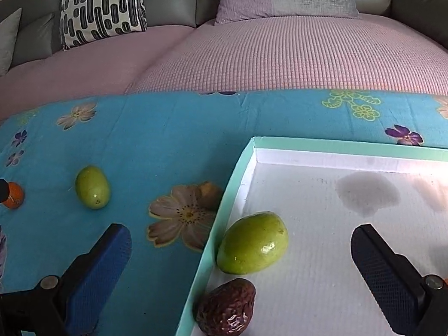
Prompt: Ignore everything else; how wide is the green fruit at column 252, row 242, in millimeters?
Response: 51 mm

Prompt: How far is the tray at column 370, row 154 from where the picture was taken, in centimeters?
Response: 22.5 cm

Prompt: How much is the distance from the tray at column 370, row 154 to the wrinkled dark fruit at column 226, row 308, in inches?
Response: 7.1 in

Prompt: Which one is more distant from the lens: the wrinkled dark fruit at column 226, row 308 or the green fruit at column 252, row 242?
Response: the green fruit

